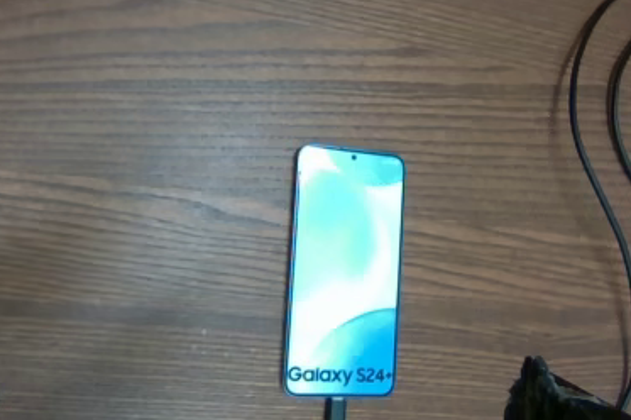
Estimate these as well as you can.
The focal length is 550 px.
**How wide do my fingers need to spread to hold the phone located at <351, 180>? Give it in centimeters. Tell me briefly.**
The true width of the phone located at <351, 180> is 7.5 cm.

